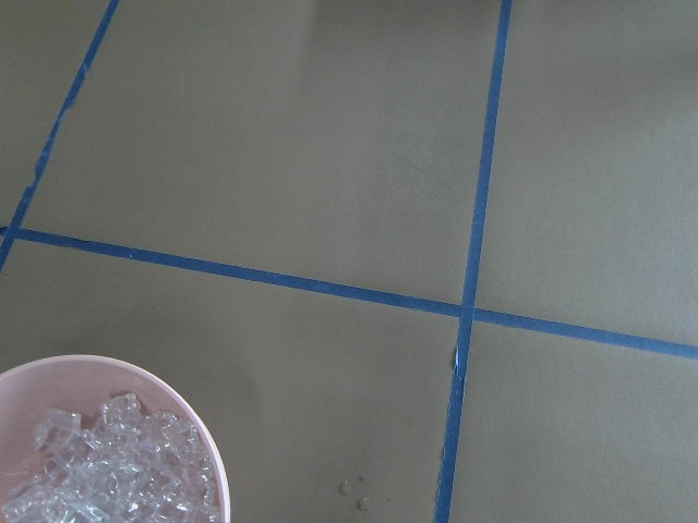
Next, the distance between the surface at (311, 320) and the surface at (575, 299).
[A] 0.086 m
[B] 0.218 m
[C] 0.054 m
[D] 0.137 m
[B]
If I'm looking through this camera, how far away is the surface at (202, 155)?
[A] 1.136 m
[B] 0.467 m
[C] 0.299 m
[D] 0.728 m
[B]
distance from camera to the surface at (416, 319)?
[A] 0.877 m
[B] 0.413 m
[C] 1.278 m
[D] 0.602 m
[B]
